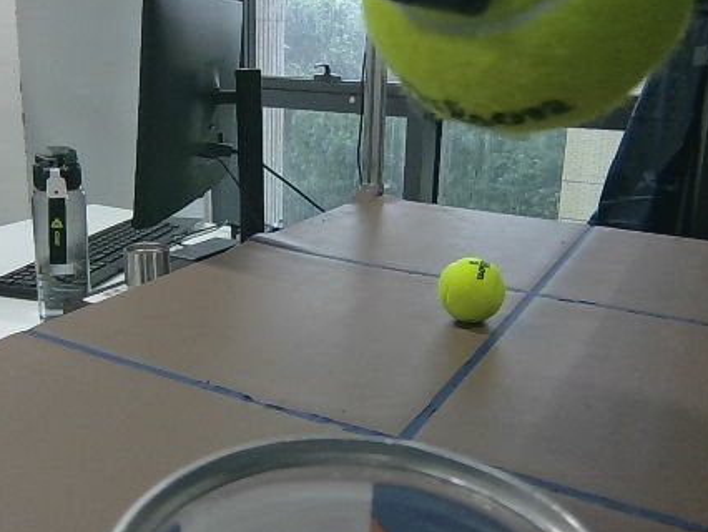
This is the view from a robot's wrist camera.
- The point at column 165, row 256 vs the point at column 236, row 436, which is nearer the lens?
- The point at column 236, row 436.
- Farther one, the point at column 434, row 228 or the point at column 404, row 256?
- The point at column 434, row 228.
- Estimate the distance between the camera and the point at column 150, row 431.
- 56.8cm.
